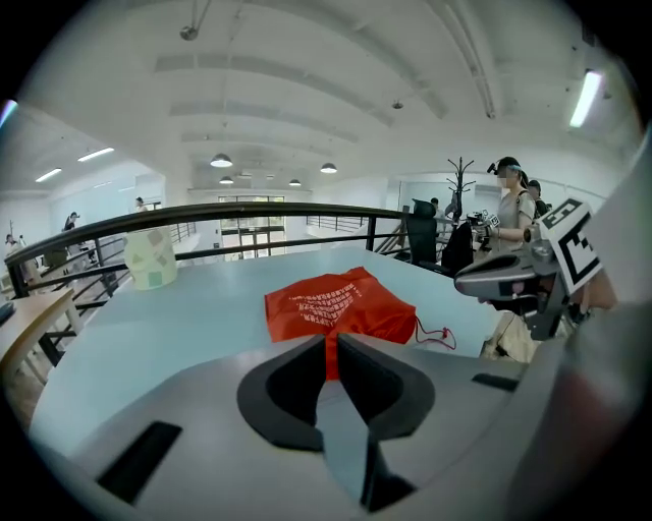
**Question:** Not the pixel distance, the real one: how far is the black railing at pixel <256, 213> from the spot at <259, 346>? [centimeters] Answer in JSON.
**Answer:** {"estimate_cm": 67}

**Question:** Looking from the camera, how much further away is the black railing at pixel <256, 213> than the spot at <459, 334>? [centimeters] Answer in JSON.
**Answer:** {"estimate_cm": 47}

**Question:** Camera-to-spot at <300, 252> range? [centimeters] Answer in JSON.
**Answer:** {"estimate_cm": 79}

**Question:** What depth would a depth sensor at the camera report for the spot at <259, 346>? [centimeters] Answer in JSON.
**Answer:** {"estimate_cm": 23}

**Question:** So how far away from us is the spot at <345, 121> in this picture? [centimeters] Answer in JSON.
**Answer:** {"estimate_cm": 338}

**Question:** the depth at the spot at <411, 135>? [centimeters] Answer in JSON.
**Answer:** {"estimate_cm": 306}

